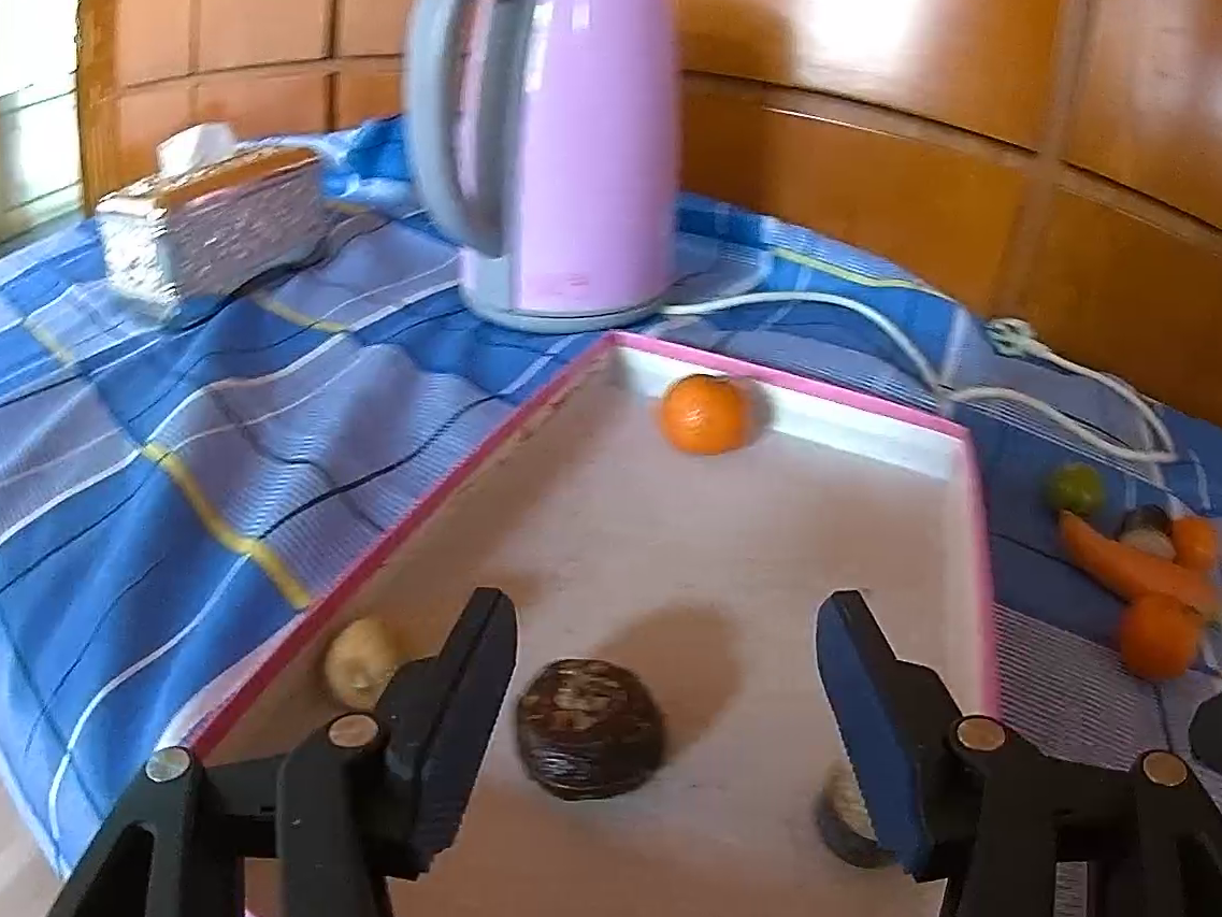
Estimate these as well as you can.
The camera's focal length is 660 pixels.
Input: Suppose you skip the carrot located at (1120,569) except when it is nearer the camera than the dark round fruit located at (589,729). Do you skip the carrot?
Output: yes
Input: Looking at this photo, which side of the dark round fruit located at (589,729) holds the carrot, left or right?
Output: right
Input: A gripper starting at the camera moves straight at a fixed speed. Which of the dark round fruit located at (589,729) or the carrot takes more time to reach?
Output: the carrot
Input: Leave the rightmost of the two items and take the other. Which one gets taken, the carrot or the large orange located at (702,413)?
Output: the large orange
